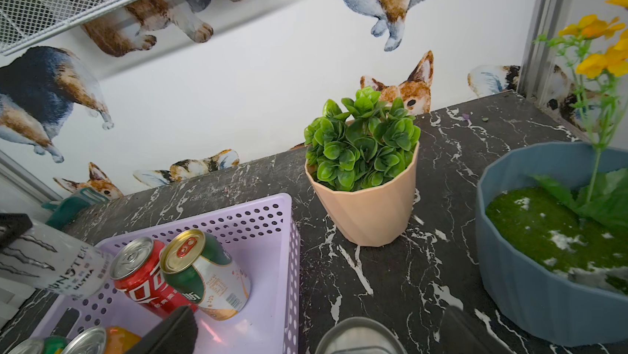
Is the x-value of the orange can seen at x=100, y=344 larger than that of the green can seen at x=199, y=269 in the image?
no
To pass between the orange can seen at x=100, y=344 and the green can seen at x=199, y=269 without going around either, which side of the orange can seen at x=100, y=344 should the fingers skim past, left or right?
right
